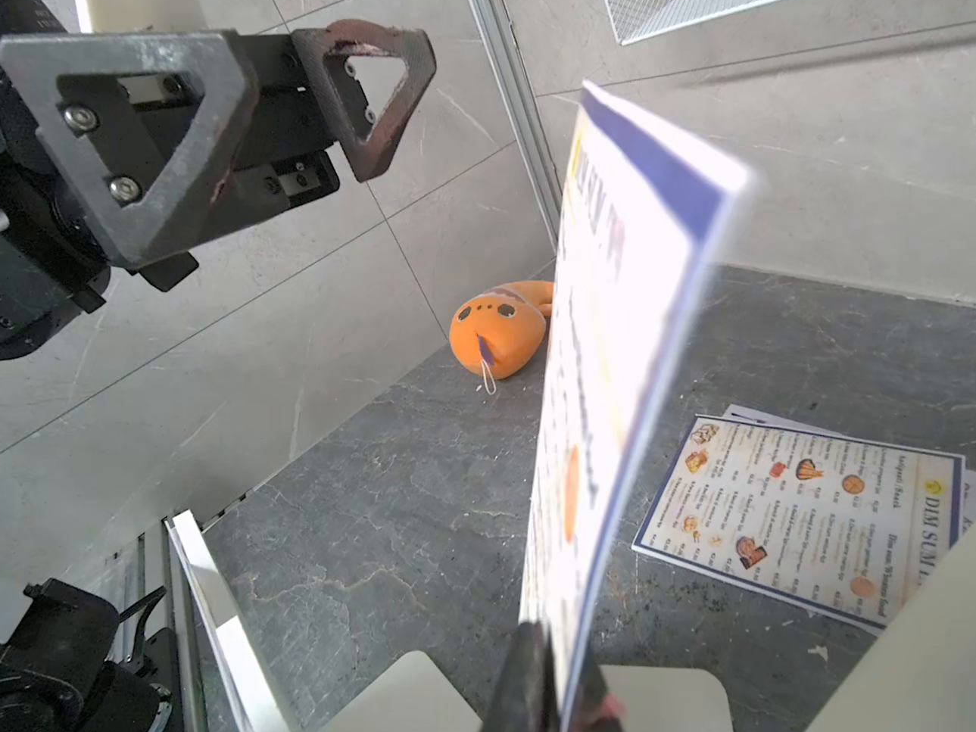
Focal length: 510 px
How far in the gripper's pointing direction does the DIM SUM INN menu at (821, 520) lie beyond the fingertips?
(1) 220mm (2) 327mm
1

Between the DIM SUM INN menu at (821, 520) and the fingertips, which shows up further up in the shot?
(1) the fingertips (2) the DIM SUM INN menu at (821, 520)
2

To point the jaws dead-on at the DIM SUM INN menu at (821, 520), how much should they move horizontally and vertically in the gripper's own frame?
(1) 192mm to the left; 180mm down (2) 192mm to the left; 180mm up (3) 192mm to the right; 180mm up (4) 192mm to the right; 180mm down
4

